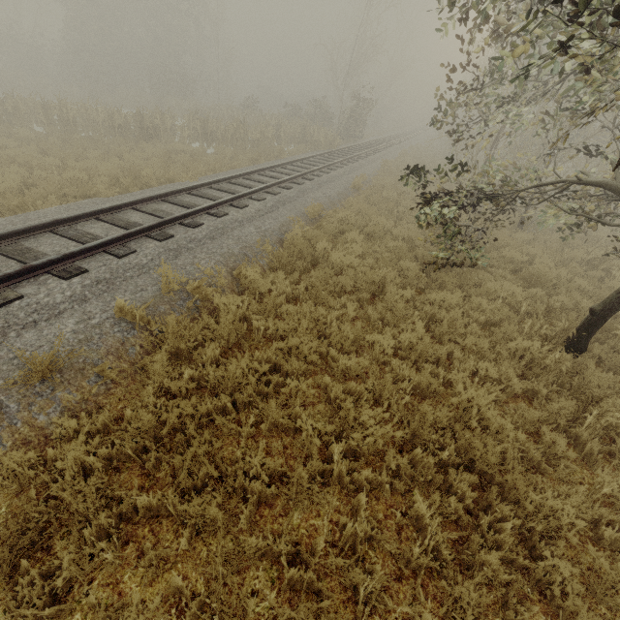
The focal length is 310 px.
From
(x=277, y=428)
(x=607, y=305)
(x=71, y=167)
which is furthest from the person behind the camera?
(x=71, y=167)

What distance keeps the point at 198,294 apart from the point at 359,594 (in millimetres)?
4614

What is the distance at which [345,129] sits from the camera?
87.9ft

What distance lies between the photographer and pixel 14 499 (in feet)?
10.5

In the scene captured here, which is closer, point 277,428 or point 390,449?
point 390,449

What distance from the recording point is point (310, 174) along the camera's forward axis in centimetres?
1421

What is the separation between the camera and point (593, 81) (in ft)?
12.2

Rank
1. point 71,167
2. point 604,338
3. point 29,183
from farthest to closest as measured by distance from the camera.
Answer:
point 71,167 → point 29,183 → point 604,338

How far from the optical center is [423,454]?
3.79m

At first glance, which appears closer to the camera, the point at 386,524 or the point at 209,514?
the point at 209,514

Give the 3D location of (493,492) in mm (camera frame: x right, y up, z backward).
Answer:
(2104, -2093, -3553)

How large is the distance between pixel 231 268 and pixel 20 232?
4.09 metres

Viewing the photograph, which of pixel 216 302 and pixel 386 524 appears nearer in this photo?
pixel 386 524

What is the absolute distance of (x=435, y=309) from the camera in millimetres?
6492

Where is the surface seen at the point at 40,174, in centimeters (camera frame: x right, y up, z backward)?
(-927, 464, -1065)

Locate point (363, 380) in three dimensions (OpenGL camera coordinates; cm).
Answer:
(87, -113, -500)

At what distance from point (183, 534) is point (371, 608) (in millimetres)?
1931

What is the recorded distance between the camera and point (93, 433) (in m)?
3.72

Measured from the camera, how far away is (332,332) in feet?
18.8

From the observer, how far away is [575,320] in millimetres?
7027

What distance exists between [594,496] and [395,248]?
681 centimetres
